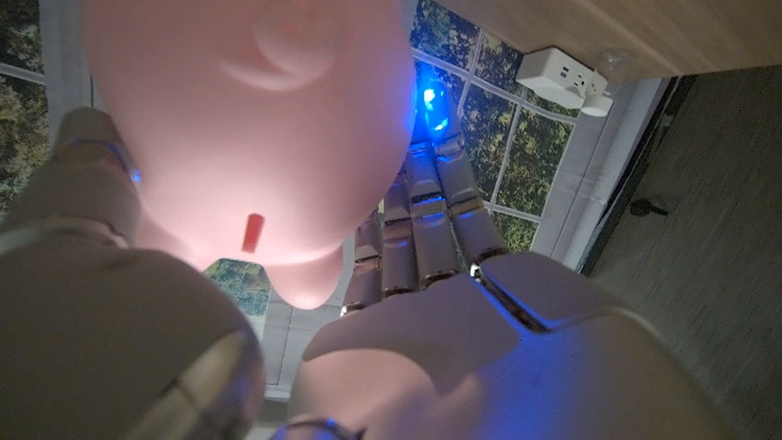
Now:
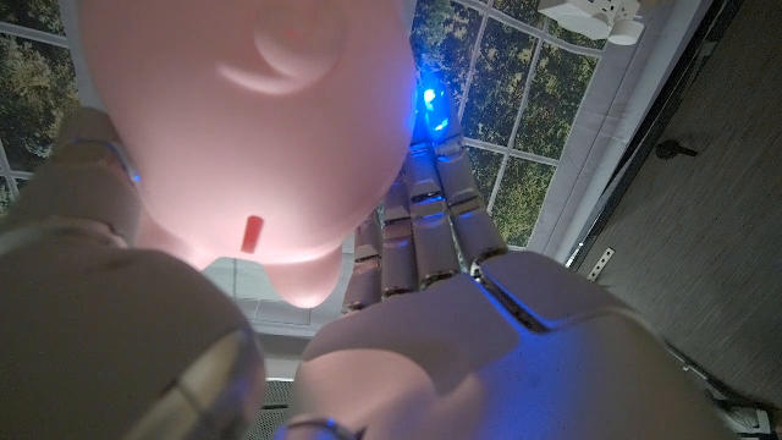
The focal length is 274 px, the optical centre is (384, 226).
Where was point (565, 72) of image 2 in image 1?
[542, 136]
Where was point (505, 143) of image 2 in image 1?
[488, 198]
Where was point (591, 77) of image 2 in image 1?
[568, 141]
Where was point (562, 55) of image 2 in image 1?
[540, 120]
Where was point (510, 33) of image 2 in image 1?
[490, 98]
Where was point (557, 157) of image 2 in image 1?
[539, 213]
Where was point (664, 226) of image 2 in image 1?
[644, 282]
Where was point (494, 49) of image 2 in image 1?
[476, 111]
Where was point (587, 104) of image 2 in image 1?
[564, 165]
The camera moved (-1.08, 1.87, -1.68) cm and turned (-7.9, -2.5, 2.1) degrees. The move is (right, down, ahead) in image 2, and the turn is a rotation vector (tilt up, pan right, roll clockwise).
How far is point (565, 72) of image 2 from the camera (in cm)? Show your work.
Match in image 1: (542, 136)
Lens distortion: small, but non-square pixels can throw off triangulation
Depth by eye ≈ 53.3 cm
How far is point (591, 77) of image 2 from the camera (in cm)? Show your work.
Match in image 1: (568, 141)
Lens distortion: small, but non-square pixels can throw off triangulation
Depth by eye ≈ 54.2 cm
